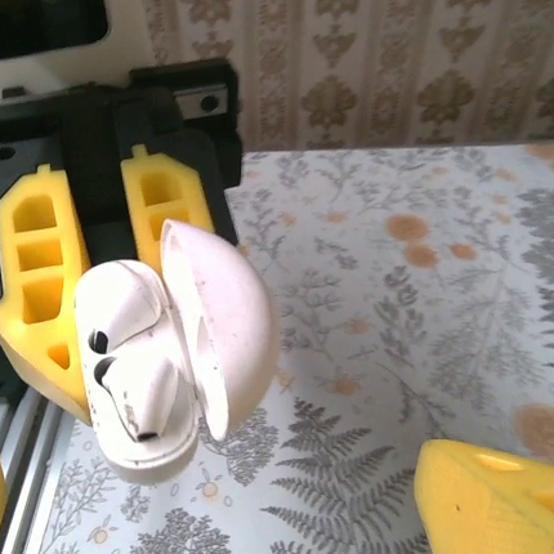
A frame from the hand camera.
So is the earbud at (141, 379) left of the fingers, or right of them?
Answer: left
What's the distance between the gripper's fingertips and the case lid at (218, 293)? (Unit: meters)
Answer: 0.03
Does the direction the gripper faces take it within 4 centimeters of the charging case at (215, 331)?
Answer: Yep
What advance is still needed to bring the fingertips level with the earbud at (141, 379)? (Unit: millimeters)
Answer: 8
